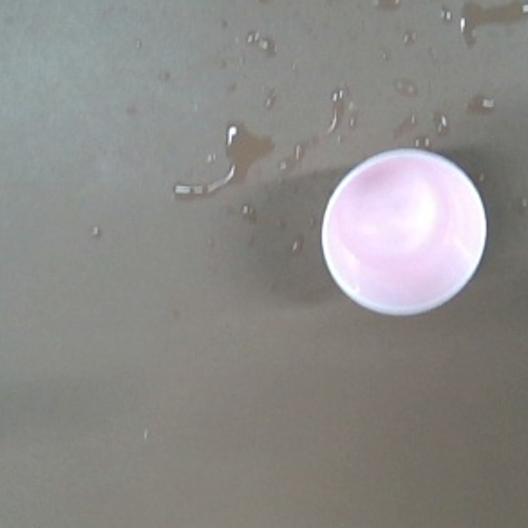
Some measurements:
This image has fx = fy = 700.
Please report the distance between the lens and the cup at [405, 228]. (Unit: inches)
14.8 in
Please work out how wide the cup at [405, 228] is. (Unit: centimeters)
7.8 cm
